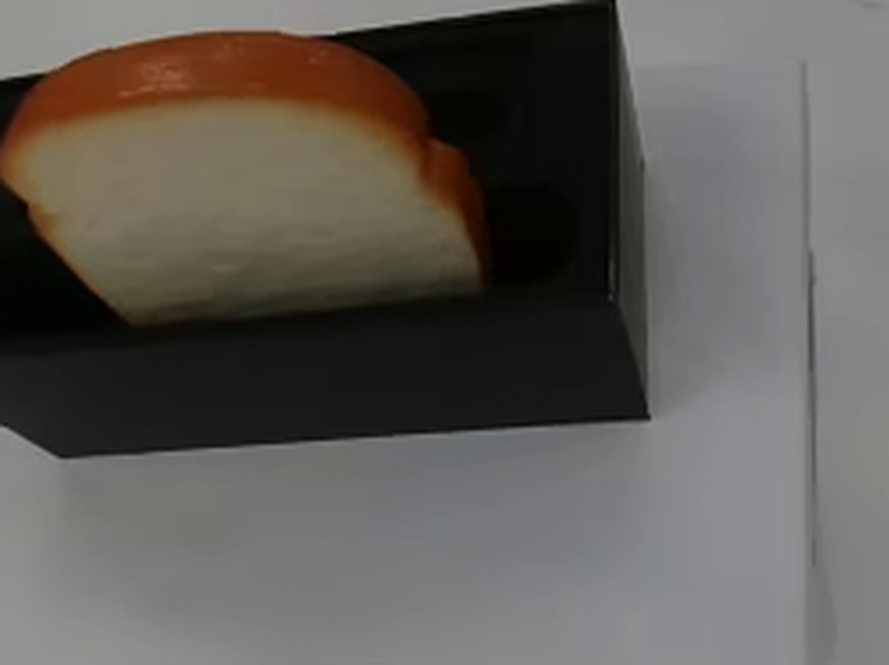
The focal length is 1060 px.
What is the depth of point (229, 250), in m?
0.265
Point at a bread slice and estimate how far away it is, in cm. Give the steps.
Position in the image: (236, 173)
Endpoints: (17, 195), (456, 153)
Apparent size = √((456 - 17)² + (195 - 153)²) = 441 px
Physical size ≈ 10.1 cm
Depth = focal length · physical size / apparent size = 1060 · 10.1 / 441 = 24.3 cm
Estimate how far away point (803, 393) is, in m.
0.314
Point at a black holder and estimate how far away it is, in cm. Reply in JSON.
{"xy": [523, 89], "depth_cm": 28.9}
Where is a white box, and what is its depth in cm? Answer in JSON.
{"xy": [589, 593], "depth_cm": 29.9}
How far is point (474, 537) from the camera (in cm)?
31.2
